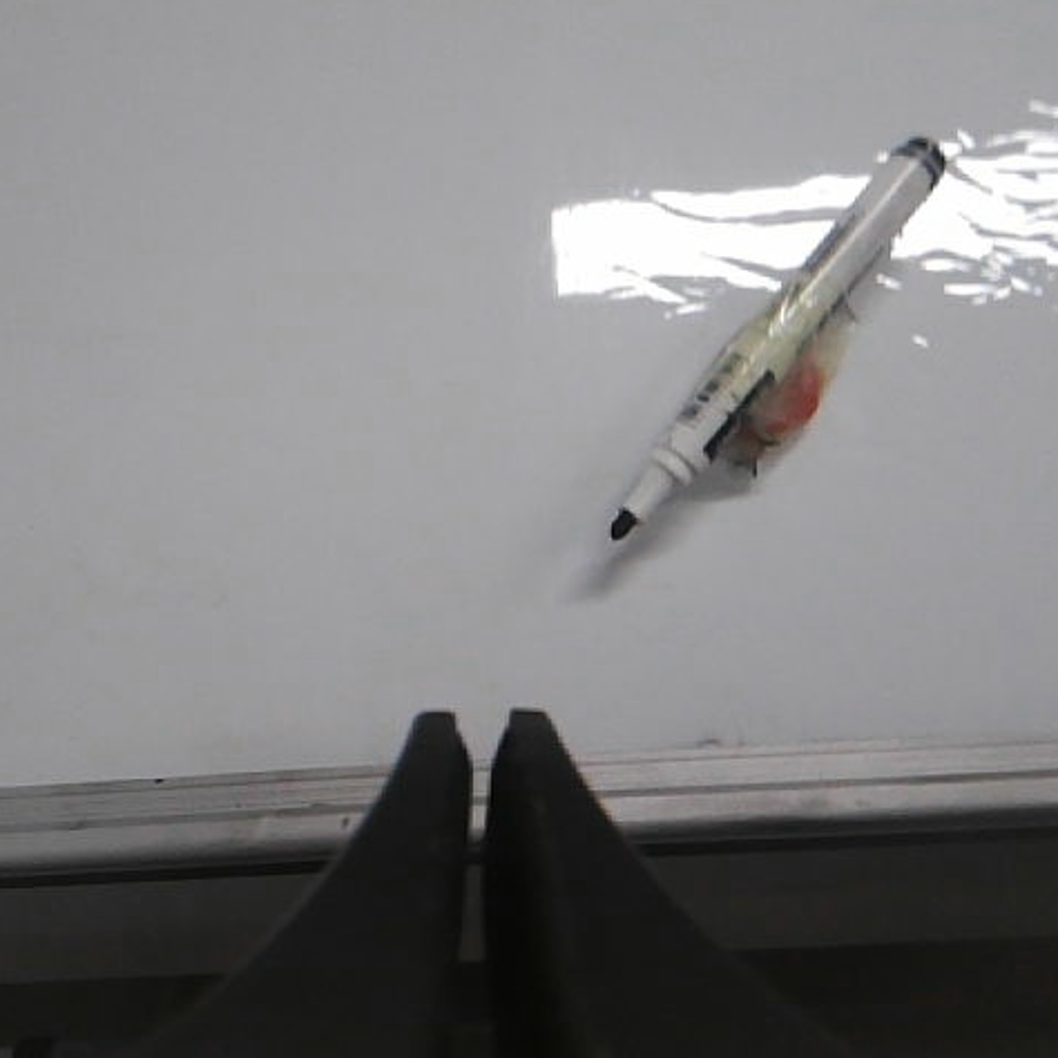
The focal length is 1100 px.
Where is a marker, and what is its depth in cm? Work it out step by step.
Pixel: (755, 360)
Opposite edges: (610, 529), (938, 149)
Apparent size = √((938 - 610)² + (529 - 149)²) = 502 px
Real size ≈ 13.5 cm
Depth = focal length × real size / apparent size = 1100 × 13.5 / 502 = 29.6 cm
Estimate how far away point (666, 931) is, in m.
0.07
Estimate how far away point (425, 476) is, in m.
0.30
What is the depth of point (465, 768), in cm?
9.8
